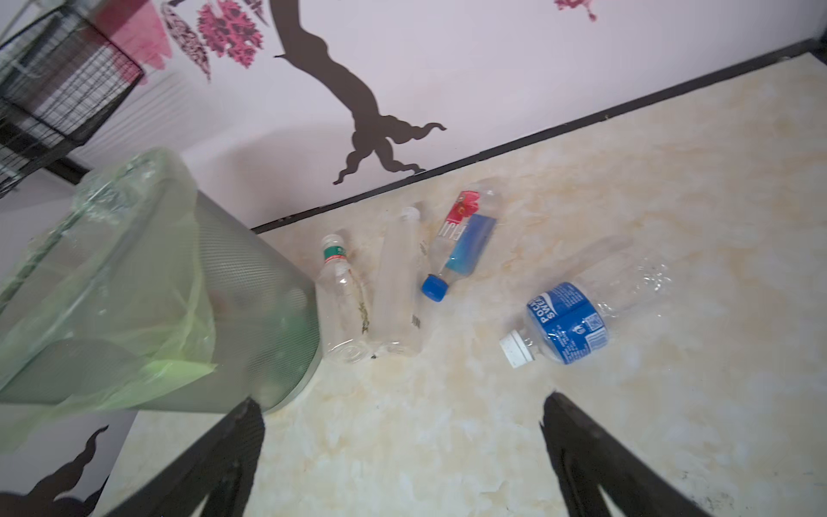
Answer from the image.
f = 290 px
To shift a zoomed-in viewing window from the Fiji bottle at [466, 238] over to the green-cap bottle at [341, 309], would the window move right or left?
[A] left
[B] right

A

If the Pocari bottle at [569, 322] were moved halfway toward the green-cap bottle at [341, 309], would it then be left of the green-cap bottle at [341, 309] in the camera's view?
[A] yes
[B] no

B

Suppose you stand behind the camera facing the same way. Which shoulder, left or right, is the Pocari bottle at [569, 322] farther from?
[A] left
[B] right

A

Under the convention that brightness falls off with distance from the lens in a depth image, which object shows up more brightly, the Pocari bottle at [569, 322] or the green-cap bottle at [341, 309]?
[A] the green-cap bottle
[B] the Pocari bottle

B

If the gripper moves left in the camera's view, relative to the Fiji bottle at [466, 238] is it heading toward it or away from it?
[A] toward it
[B] away from it

B

